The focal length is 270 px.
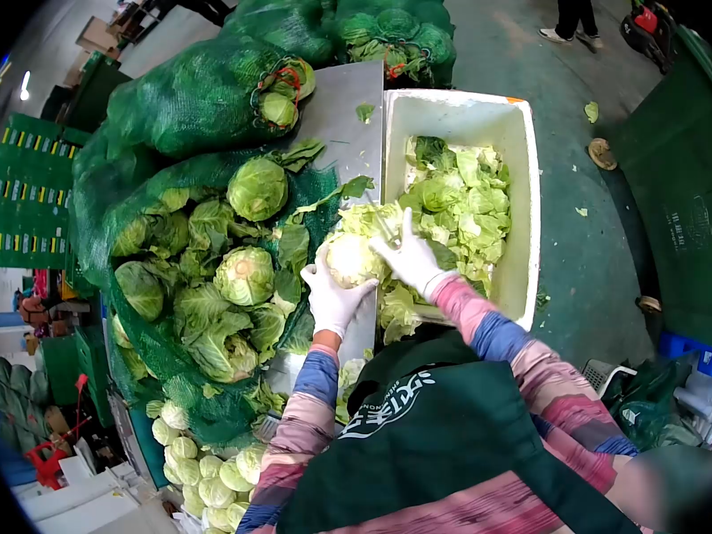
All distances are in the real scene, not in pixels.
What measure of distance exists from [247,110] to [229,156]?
12.9 cm

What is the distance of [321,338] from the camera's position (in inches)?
16.74

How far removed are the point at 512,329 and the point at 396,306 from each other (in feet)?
1.142

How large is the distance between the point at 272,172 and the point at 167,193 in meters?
0.250

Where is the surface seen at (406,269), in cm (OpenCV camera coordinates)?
(7.6, 0.4, 41.3)

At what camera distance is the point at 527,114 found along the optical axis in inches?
22.71

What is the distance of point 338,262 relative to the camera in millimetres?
481

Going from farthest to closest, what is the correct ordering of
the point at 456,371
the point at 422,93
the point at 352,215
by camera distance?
the point at 422,93 > the point at 352,215 > the point at 456,371

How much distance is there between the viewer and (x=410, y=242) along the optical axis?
1.453 ft

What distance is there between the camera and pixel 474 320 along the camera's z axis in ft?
1.150

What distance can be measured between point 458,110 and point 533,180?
1.075 feet

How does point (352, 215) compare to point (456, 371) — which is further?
point (352, 215)

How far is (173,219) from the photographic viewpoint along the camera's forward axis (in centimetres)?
55.1

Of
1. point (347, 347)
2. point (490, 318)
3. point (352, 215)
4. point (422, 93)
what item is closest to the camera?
point (490, 318)

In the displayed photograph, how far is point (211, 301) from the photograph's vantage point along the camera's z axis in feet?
1.892

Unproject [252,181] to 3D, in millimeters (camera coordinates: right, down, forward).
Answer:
(-225, -186, 543)

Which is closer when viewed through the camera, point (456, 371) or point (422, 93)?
point (456, 371)

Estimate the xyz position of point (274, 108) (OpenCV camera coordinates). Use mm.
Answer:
(-192, -370, 541)

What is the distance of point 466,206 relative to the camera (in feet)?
2.674

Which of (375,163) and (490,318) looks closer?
(490,318)

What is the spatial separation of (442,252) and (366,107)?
1.481 feet

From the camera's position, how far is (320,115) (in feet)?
2.127

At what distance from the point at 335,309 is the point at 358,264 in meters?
0.090
